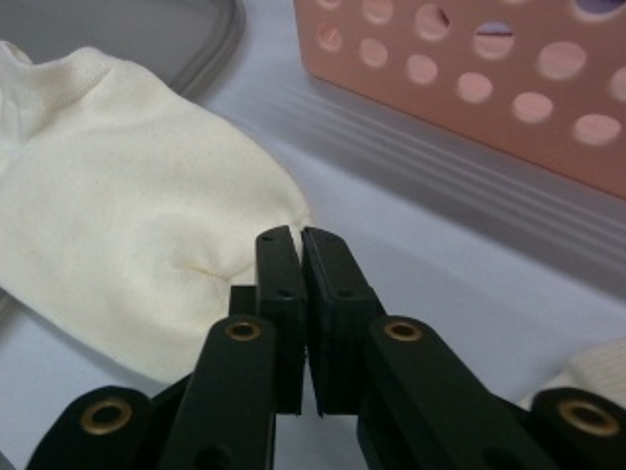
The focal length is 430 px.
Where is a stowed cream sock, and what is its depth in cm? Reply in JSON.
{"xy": [90, 188], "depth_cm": 12.5}
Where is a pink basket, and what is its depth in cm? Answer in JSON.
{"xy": [540, 75], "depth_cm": 9.9}
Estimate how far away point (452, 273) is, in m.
0.116
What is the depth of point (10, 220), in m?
0.126
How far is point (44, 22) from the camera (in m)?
0.190
